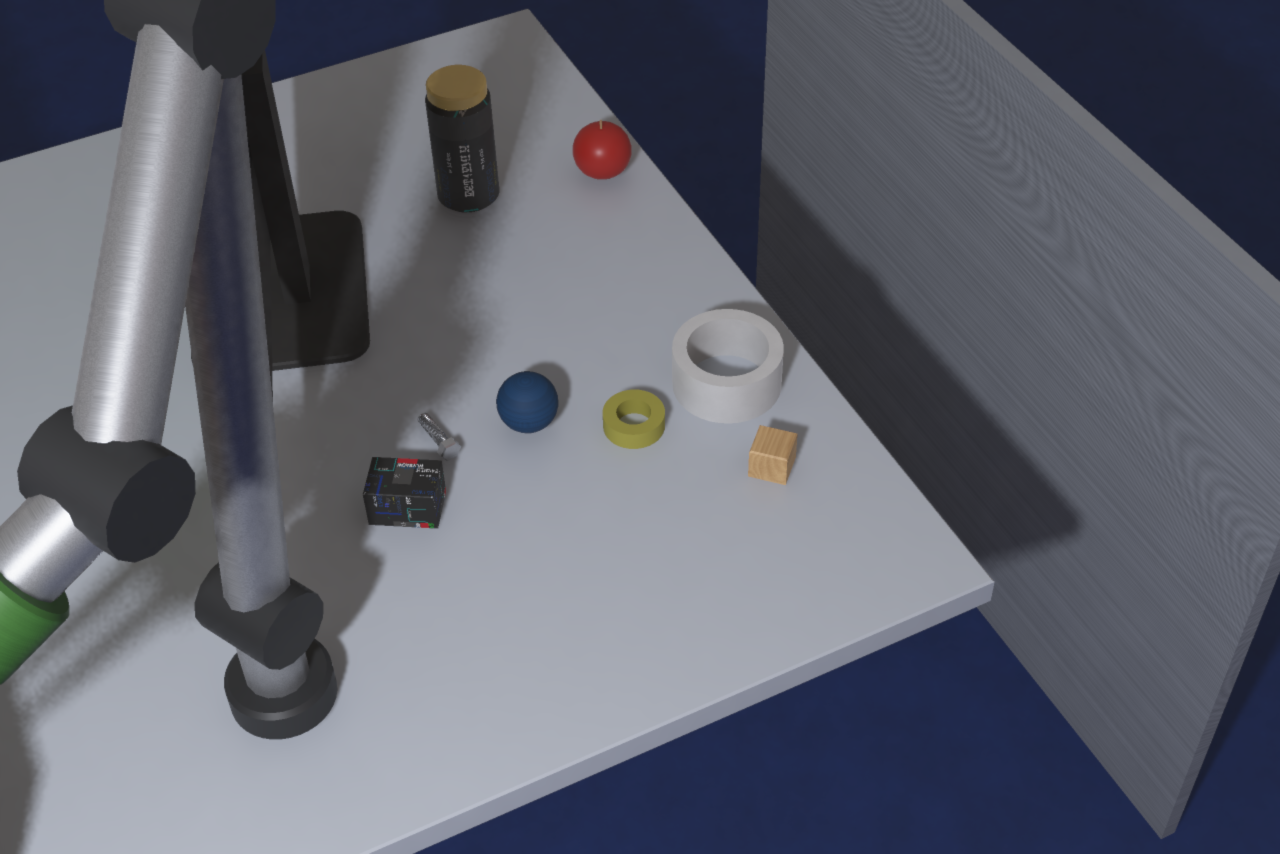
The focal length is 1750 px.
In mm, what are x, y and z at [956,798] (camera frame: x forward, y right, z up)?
(2108, 382, -449)

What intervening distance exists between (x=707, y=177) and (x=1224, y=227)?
2.763 feet

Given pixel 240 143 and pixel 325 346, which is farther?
pixel 325 346

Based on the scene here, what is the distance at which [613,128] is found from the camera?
1.821m

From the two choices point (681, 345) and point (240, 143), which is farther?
point (681, 345)

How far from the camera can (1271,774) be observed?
212.4 centimetres

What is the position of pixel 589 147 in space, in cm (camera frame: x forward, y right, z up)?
(181.1, -5.2, 29.0)

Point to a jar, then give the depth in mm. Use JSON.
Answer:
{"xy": [462, 138], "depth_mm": 1741}

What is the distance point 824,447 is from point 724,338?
150 millimetres

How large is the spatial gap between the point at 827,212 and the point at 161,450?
1472 mm

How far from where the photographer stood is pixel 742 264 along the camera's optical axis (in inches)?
109.23

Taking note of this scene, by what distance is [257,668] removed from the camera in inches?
52.65

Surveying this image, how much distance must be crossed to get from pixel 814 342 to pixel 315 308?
3.168 ft

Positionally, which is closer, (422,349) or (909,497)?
(909,497)

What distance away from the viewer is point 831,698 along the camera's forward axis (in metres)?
2.210

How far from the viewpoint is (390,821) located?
1329 mm

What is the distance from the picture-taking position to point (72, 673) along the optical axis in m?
1.427

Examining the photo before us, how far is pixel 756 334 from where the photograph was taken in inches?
64.19
